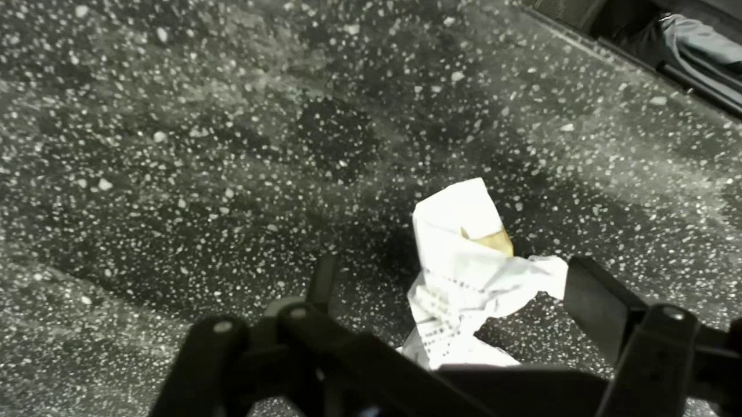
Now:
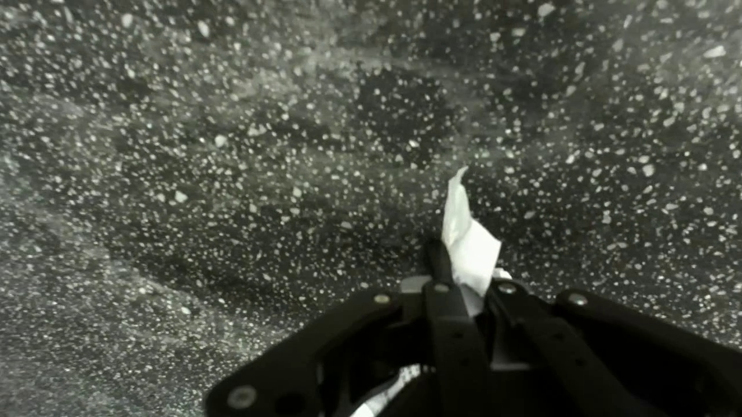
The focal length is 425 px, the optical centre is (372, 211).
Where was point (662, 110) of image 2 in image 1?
[531, 163]
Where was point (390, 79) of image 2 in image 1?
[330, 107]
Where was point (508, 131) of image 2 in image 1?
[420, 163]
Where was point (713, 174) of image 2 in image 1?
[561, 214]
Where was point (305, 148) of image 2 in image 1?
[244, 155]
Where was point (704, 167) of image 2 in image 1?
[555, 208]
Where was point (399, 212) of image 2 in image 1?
[322, 220]
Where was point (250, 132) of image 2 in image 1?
[192, 133]
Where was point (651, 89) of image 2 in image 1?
[525, 147]
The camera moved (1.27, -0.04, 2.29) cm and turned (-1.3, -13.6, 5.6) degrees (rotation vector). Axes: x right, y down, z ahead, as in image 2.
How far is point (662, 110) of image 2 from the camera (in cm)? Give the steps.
Same point in image 1: (531, 163)
Lens distortion: small
Without the rotation = (531, 163) rotated by (1.3, 13.6, -5.6) degrees = (653, 124)
Parallax in y = 124 - 110 = 14 px
Pixels from centre = 124 - 211 = -87 px
Depth = (focal length * move down - pixels from centre * move ahead) / parallax = (425 * (-0.04) - (-87) * 2.29) / 14 = (-17 - (-199.23)) / 14 = 182.23 / 14 = 13.0 cm
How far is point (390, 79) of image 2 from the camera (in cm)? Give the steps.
Same point in image 1: (330, 107)
Lens distortion: small
Without the rotation = (330, 107) rotated by (1.3, 13.6, -5.6) degrees = (421, 96)
Parallax in x = 421 - 390 = 31 px
Pixels from centre = 421 - 372 = 49 px
Depth = (focal length * move right - pixels from centre * move ahead) / parallax = (425 * 1.27 - 49 * 2.29) / 31 = (539.75 - 112.21) / 31 = 427.54 / 31 = 13.8 cm
